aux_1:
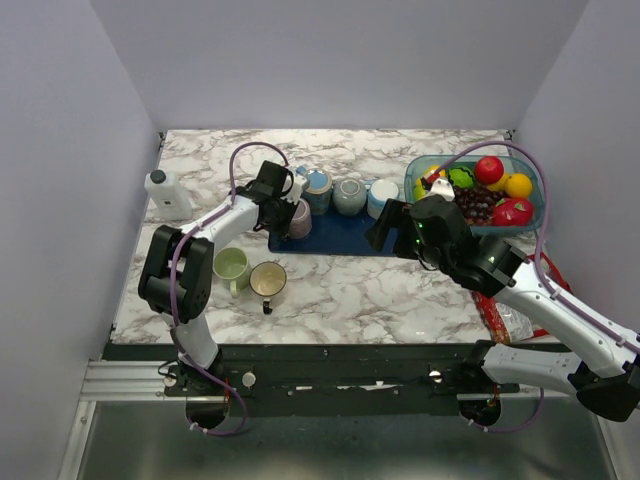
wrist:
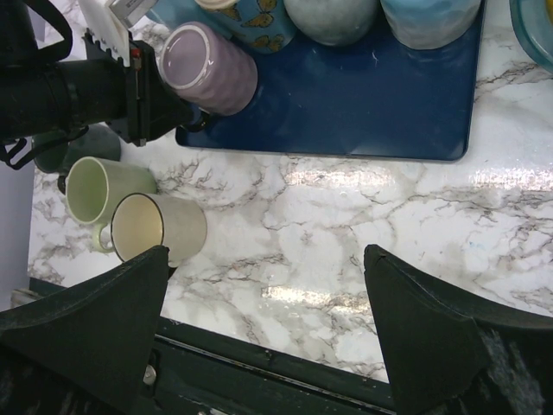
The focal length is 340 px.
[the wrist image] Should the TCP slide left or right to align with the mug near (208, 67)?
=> Left.
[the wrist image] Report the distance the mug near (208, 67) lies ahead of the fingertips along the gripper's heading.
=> About 0.27 metres.
